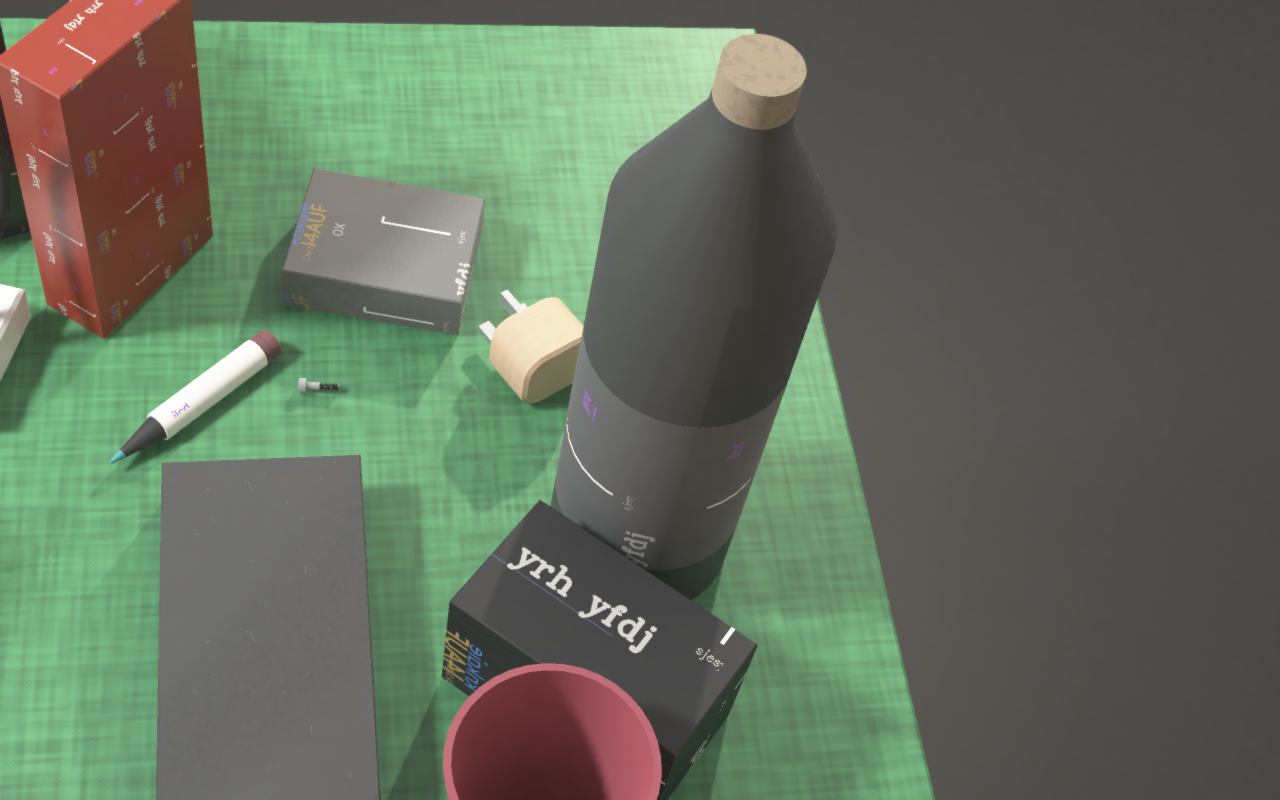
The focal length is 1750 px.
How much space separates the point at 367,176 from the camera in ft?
3.130

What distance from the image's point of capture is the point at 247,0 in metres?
2.310

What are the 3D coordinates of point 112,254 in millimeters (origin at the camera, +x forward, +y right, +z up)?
(834, -251, 69)

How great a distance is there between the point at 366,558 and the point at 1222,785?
1331mm

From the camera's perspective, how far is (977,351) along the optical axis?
2.137 meters

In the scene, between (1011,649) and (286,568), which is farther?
(1011,649)

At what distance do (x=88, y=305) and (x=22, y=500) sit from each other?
0.102 m

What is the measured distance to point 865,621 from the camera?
0.837m

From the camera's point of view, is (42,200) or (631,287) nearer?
(631,287)

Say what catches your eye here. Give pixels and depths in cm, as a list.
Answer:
- bolt [315, 386]: 86.4 cm
- box [383, 251]: 88.9 cm

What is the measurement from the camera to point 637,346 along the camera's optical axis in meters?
0.669

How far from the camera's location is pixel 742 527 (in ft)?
2.814

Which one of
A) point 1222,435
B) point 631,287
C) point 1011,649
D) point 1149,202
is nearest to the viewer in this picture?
point 631,287

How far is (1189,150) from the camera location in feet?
7.858

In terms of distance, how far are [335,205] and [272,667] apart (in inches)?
10.40

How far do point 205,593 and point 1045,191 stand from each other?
174.7 cm

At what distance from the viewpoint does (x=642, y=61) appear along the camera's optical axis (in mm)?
1035

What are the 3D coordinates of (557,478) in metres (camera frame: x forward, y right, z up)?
(0.802, -0.038, -0.036)
